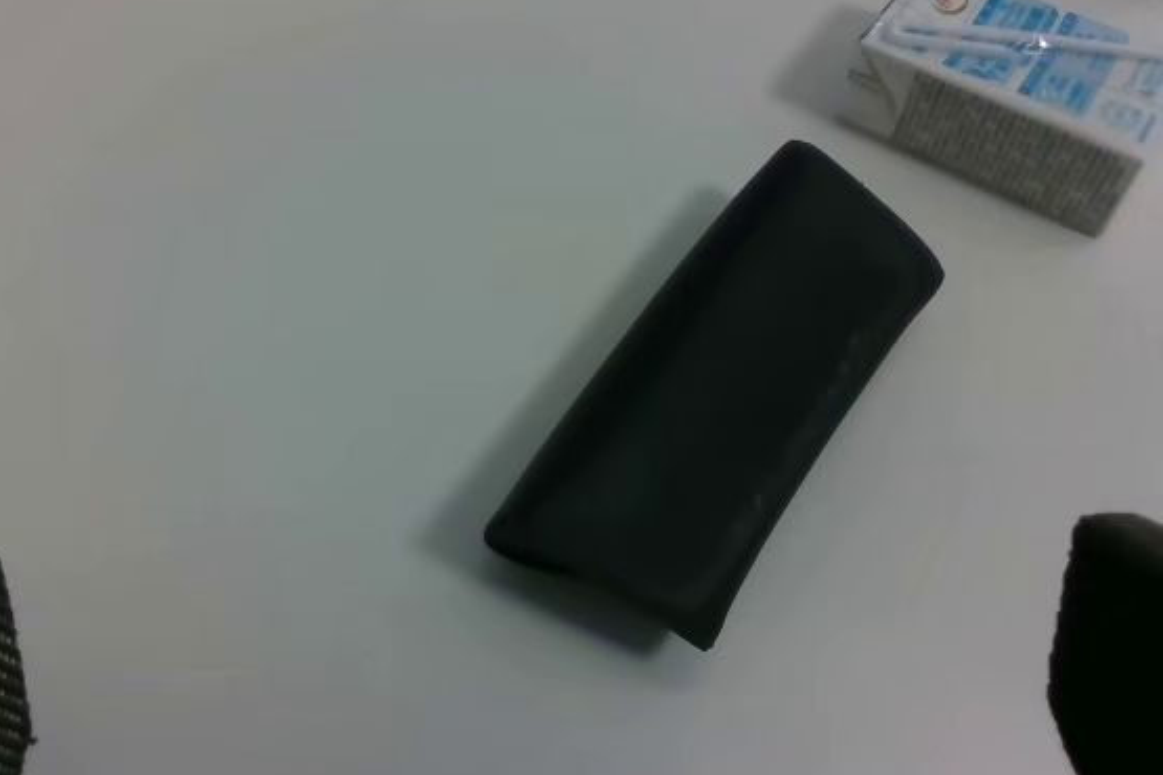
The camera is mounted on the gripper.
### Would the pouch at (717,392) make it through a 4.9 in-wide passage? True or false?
True

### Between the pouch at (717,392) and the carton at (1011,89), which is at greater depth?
The carton

